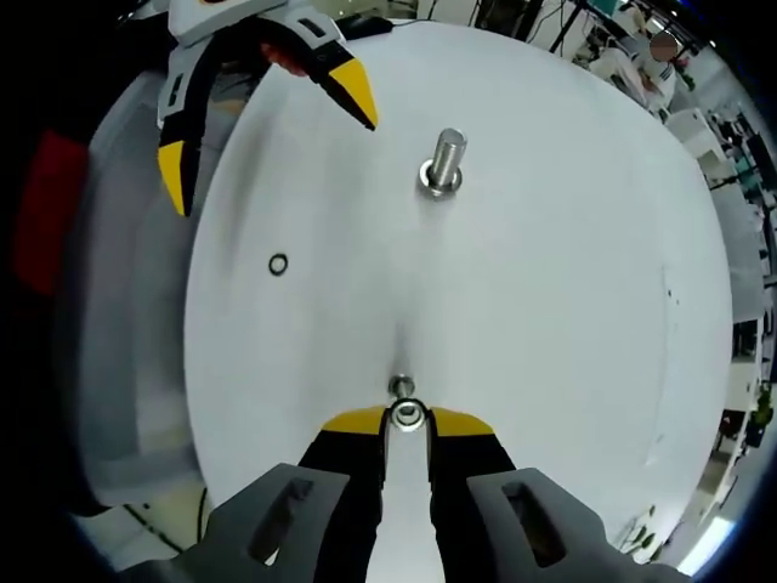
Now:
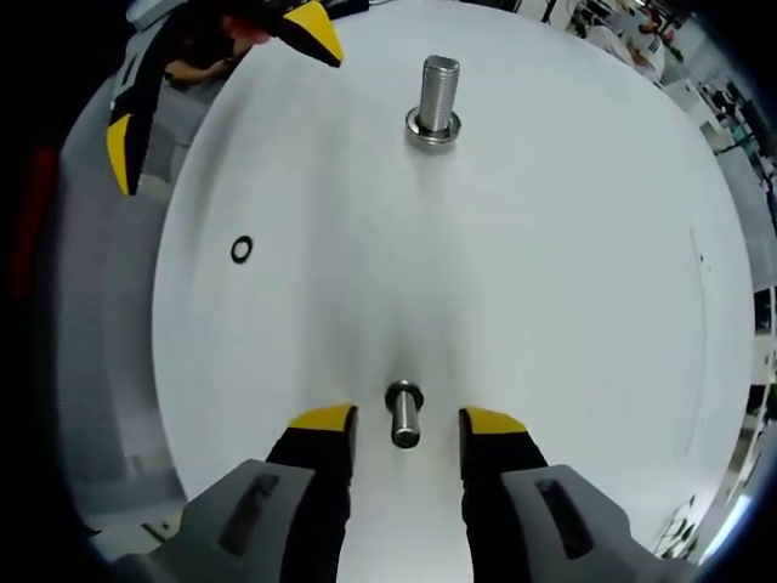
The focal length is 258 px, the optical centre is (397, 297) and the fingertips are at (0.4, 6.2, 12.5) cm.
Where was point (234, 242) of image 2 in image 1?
[271, 257]
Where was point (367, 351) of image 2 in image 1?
[375, 359]
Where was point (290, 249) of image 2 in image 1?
[320, 270]
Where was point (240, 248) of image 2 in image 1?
[277, 263]
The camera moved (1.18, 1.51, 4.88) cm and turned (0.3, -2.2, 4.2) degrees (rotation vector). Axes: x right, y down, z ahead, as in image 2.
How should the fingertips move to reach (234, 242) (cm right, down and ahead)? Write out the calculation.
Match in image 1: (271, 257)
Lens distortion: too large to triangulate
Depth ≈ 15.0 cm
Right of the camera ≈ -11.2 cm
Down from the camera ≈ -3.8 cm
From the fingertips = (right, down, depth) - fingertips = (-11.2, -3.8, 15.0) - (0.4, 6.2, 12.5) = (-11.6, -10.0, 2.5) cm
Between the fingers? no
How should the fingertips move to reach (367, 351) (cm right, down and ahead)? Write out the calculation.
Match in image 1: (375, 359)
Lens distortion: small
With the camera's turn undone = (375, 359) rotated by (-0.3, 2.2, -4.2) degrees = (390, 361)
Parallax in x = 390 - 367 = 23 px
Pixels from centre = 390 - 397 = -7 px
Depth = (focal length × move right - pixels from centre × move ahead) / parallax = (258 × 1.18 - (-7) × 4.88) / 23 = (304.44 - (-34.16)) / 23 = 338.6 / 23 = 14.7 cm
Right of the camera ≈ -1.8 cm
Down from the camera ≈ 3.2 cm
From the fingertips = (right, down, depth) - fingertips = (-1.8, 3.2, 14.7) - (0.4, 6.2, 12.5) = (-2.2, -3.0, 2.2) cm
Between the fingers? no
